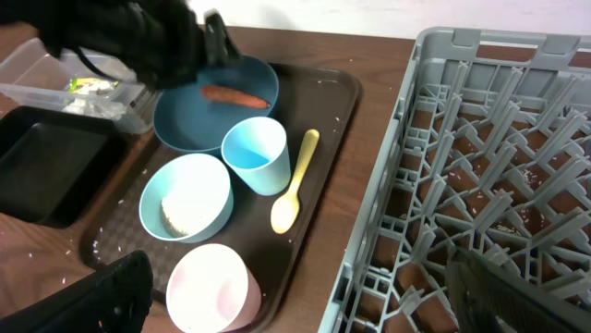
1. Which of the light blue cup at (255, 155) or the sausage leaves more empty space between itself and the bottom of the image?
the sausage
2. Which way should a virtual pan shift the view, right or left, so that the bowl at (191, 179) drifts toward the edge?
right
